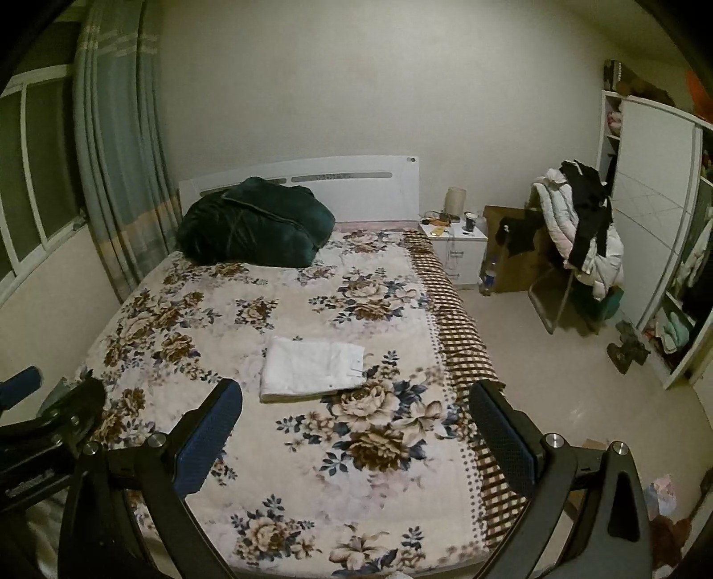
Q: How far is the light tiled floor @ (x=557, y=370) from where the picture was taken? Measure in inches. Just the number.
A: 47.7
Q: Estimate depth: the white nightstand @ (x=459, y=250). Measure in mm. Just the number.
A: 1626
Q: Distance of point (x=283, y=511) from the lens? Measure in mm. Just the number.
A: 469
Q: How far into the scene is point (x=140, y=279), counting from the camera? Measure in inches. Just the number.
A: 52.4
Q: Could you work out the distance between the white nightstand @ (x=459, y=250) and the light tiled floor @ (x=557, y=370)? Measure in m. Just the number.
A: 0.960
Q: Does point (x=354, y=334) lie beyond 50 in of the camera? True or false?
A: false
